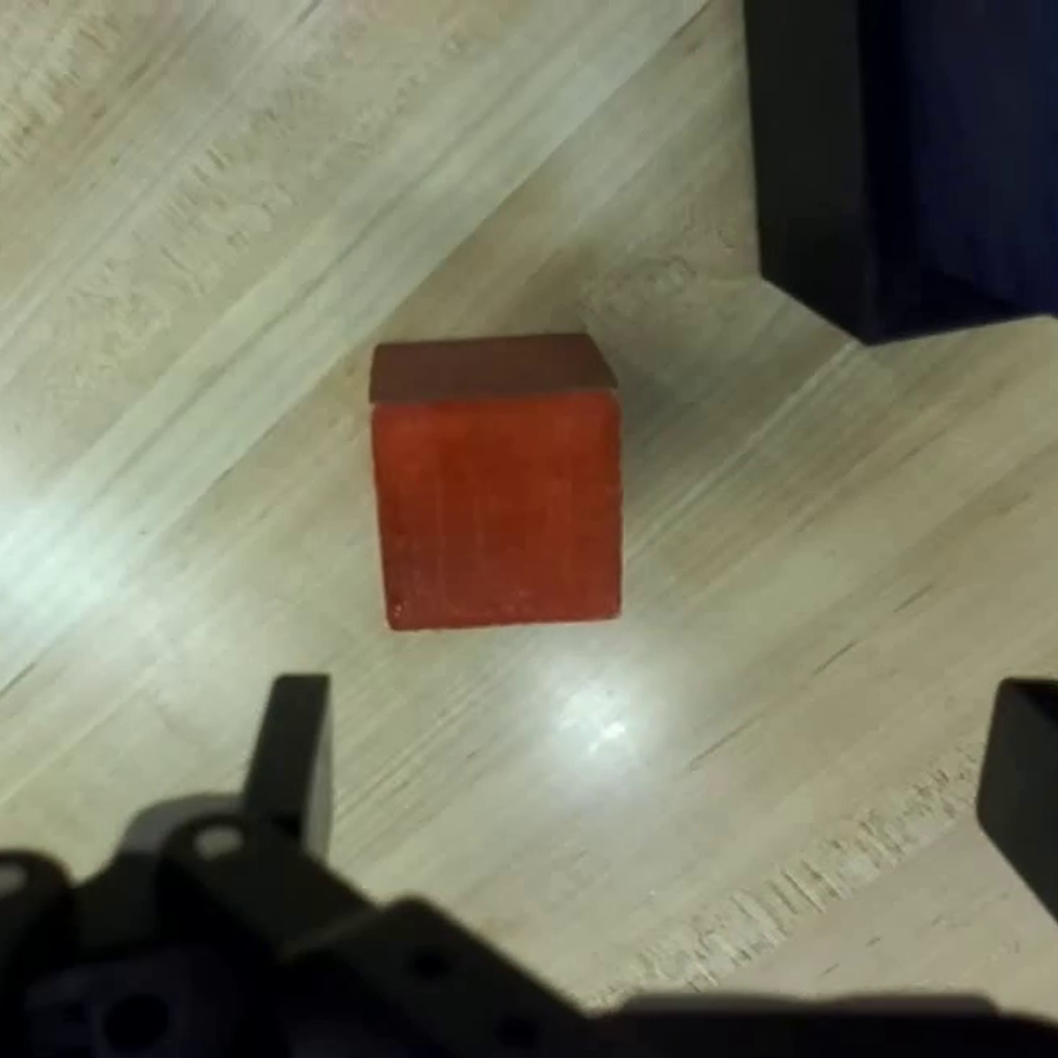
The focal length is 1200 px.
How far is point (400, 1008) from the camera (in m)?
0.084
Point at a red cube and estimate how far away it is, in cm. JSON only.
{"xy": [500, 510], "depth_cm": 24.0}
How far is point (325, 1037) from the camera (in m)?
0.091
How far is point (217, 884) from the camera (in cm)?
10.6
